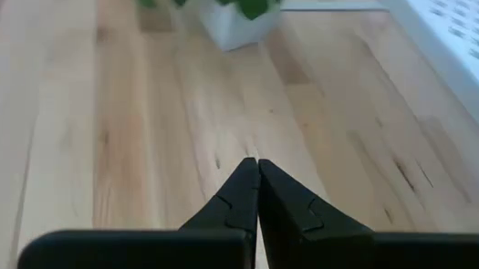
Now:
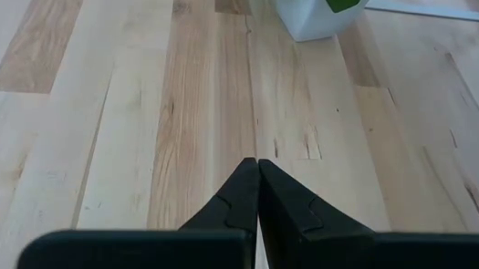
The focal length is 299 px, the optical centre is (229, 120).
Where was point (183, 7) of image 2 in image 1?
[106, 34]
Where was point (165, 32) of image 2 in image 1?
[90, 61]
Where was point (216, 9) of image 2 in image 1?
[140, 31]
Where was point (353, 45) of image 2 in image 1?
[278, 47]
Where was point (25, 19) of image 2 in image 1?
out of view
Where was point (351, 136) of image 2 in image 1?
[288, 134]
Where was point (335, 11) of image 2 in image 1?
[251, 19]
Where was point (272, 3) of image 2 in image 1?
[195, 16]
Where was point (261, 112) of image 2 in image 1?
[198, 126]
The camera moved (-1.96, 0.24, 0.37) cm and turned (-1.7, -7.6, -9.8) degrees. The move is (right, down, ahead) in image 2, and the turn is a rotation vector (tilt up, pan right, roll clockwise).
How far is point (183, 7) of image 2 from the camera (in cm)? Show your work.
Same point in image 1: (106, 34)
Lens distortion: small
Without the rotation = (106, 34) rotated by (1.7, 7.6, 9.8) degrees = (165, 12)
Shift in x = 165 - 183 = -18 px
Pixels from centre = 165 - 229 = -64 px
Depth = (focal length × move right - pixels from centre × move ahead) / shift = (299 × (-1.96) - (-64) × 0.37) / (-18) = (-586.04 - (-23.68)) / (-18) = -562.36 / (-18) = 31.2 cm
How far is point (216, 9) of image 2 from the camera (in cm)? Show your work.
Same point in image 1: (140, 31)
Lens distortion: small
Without the rotation = (140, 31) rotated by (1.7, 7.6, 9.8) degrees = (198, 13)
Shift in x = 198 - 216 = -18 px
Pixels from centre = 198 - 229 = -31 px
Depth = (focal length × move right - pixels from centre × move ahead) / shift = (299 × (-1.96) - (-31) × 0.37) / (-18) = (-586.04 - (-11.47)) / (-18) = -574.57 / (-18) = 31.9 cm
